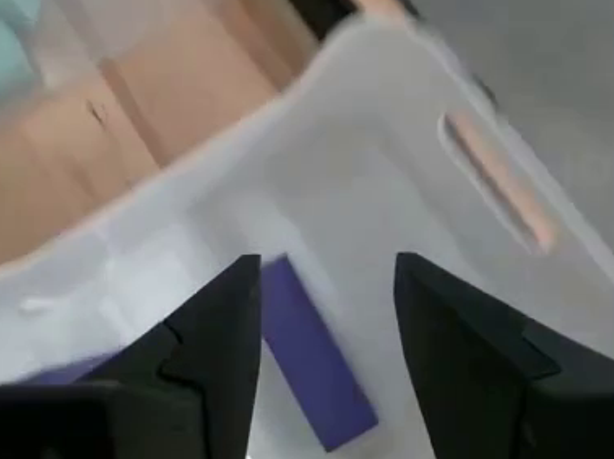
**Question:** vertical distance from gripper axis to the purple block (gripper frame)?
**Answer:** 0.082 metres down

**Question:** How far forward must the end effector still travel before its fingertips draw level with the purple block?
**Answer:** Approx. 0.077 metres

